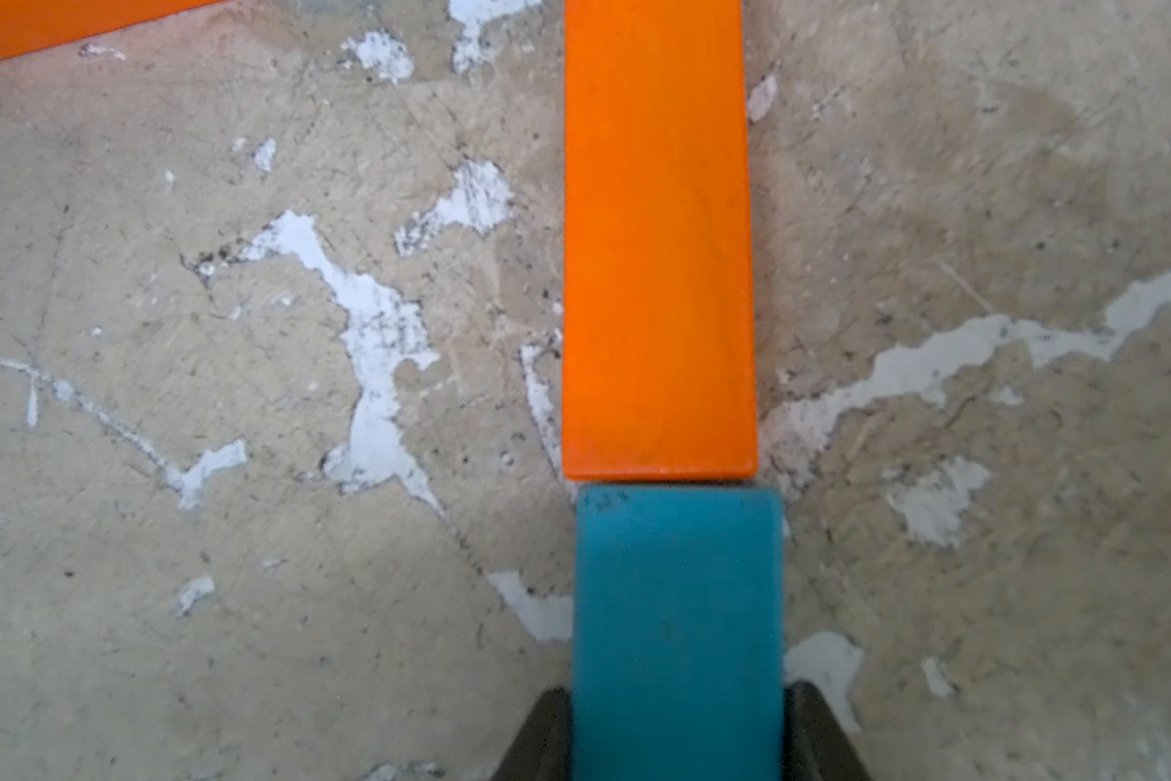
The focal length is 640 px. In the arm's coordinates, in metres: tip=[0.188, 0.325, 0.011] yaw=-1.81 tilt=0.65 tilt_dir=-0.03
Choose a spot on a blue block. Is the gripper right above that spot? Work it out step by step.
Blue block: pixel (674, 681)
Spot straight below the gripper: (675, 724)
Offset right in the image ≈ 0.001 m
Offset up in the image ≈ 0.008 m
Image right, in the arm's axes = (cos(yaw), sin(yaw)) = (cos(-1.81), sin(-1.81)) = (-0.237, -0.972)
Image up, in the arm's axes = (-sin(yaw), cos(yaw)) = (0.972, -0.237)
Move = offset right · image right + offset up · image up = 0.001 · (-0.237, -0.972) + 0.008 · (0.972, -0.237) = (0.008, -0.003) m
Goal = tip + move = (0.188, 0.325) + (0.008, -0.003) = (0.196, 0.322) m
Distance to move = √(0.008² + (-0.003)²) = 0.009 m
Lined up (within 0.02 m)? 0.009 < 0.02, so yes
